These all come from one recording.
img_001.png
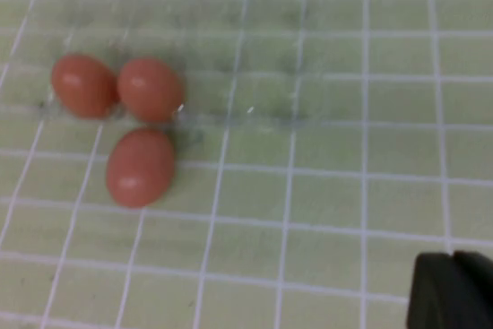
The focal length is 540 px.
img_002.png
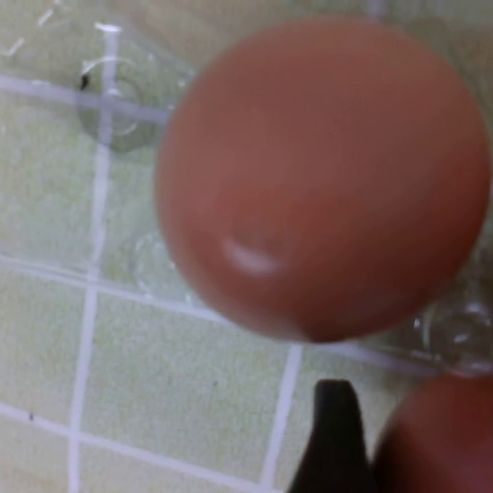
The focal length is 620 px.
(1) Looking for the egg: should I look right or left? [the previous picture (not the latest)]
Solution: left
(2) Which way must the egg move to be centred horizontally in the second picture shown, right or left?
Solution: left
